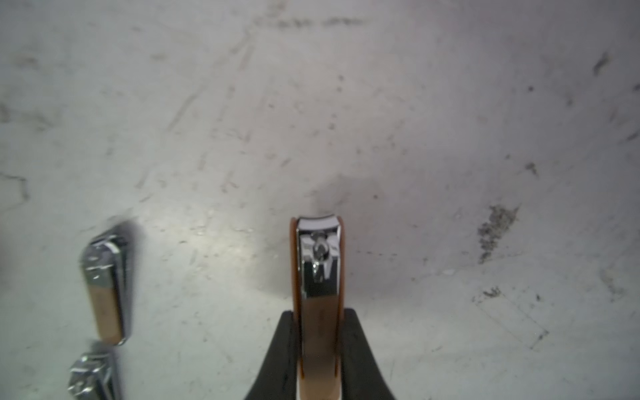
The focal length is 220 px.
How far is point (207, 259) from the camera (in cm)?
10.4
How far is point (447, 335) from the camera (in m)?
0.118
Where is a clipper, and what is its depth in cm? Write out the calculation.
Pixel: (316, 234)
Opposite edges: (293, 308), (343, 307)
Size in pixels = √((343 - 293)² + (308 - 307)²) = 50 px
Real size ≈ 1.8 cm
Distance = focal length × real size / size in pixels = 220 × 1.8 / 50 = 7.9 cm
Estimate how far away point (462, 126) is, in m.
0.092
